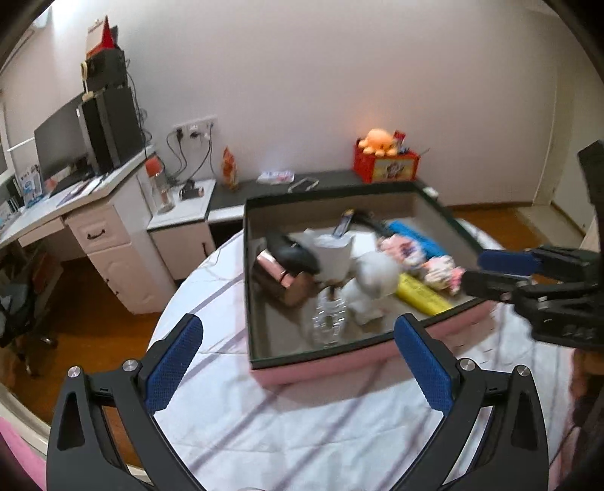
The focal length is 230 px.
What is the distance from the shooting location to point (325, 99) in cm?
102.9

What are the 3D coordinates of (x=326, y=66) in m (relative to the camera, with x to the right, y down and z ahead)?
(0.152, -0.917, 0.907)

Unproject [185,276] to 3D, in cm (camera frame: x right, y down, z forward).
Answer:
(-58.7, 14.8, 113.4)

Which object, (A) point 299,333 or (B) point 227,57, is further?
(B) point 227,57

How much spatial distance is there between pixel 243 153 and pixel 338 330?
3.819 feet

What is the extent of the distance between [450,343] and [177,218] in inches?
40.56

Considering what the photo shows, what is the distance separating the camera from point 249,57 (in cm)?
82.3

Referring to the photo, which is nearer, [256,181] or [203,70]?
[203,70]

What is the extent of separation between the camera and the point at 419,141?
1.243 metres

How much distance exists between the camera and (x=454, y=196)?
1571 mm

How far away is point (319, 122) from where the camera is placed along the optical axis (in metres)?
1.108

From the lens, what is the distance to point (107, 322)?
0.988 metres

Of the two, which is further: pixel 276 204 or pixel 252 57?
pixel 252 57

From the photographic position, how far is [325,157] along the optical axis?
1.245m

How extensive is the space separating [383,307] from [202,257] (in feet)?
3.327

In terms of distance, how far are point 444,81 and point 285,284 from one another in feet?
5.342

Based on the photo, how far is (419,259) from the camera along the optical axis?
25.4 centimetres

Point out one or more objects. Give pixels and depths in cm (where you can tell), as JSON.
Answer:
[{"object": "rose-gold case", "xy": [279, 276], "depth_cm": 22.5}, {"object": "yellow highlighter", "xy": [422, 295], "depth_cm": 22.5}, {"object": "computer tower", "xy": [109, 128]}, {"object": "clear glass bottle", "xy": [328, 320]}, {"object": "white round-headed figurine", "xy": [374, 279], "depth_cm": 19.2}]
